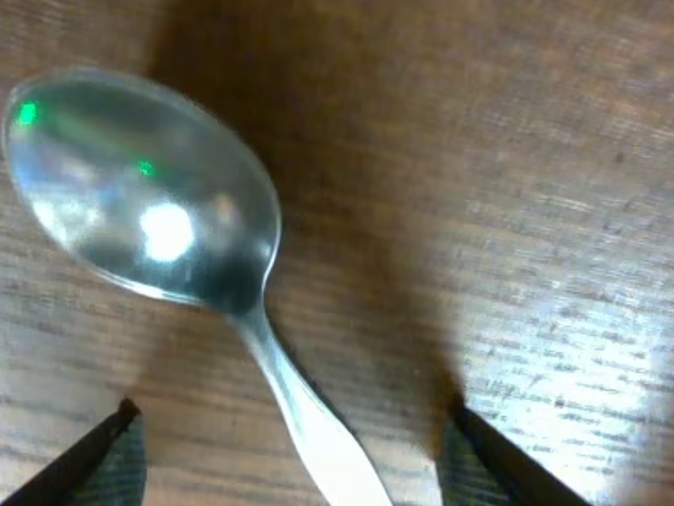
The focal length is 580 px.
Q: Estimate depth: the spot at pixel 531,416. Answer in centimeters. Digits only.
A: 9.8
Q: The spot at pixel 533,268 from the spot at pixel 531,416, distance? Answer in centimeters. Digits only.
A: 2.8
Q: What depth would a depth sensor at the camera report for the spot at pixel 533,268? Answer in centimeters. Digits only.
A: 8.6
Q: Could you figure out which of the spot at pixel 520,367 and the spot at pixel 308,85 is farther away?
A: spot at pixel 520,367
